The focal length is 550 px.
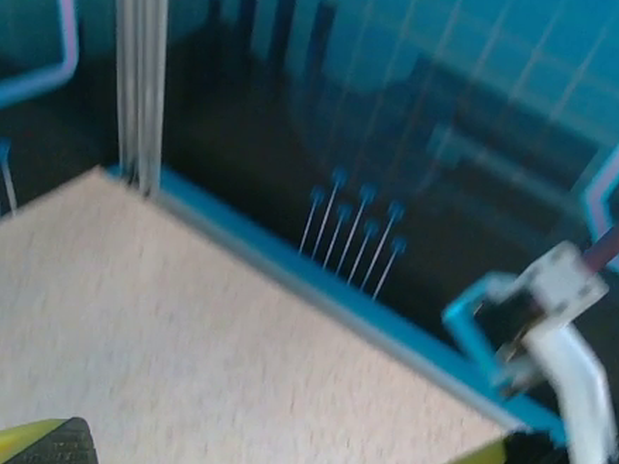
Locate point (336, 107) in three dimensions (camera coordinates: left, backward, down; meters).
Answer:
(-0.028, -0.560, -0.125)

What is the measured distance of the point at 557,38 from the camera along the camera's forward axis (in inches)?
16.25

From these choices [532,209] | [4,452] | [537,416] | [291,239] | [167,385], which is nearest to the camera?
[4,452]

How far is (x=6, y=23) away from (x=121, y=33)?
0.427 feet

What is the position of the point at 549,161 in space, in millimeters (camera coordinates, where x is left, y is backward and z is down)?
(-208, -463, -61)

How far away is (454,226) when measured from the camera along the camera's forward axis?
55.0 centimetres

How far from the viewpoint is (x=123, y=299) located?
0.587 m

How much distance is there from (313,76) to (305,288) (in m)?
0.245

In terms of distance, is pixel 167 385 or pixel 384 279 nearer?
pixel 167 385

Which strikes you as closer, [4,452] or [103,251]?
[4,452]

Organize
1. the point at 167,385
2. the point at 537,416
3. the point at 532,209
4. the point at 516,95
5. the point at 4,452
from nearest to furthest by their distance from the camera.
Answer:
the point at 4,452
the point at 516,95
the point at 532,209
the point at 167,385
the point at 537,416

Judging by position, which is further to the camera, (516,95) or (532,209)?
(532,209)

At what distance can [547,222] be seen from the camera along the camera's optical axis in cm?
49.1

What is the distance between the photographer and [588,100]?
1.382 feet

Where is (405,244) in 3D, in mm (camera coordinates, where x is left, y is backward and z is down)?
(-106, -598, 14)

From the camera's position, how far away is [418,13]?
18.28 inches

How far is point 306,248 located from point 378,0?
12.36 inches

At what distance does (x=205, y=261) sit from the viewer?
0.649 meters

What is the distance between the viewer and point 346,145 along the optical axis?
0.577 m

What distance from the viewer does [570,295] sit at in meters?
0.161

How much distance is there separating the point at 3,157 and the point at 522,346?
58.1cm

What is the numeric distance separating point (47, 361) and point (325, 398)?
265mm

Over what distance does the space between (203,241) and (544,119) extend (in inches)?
16.00
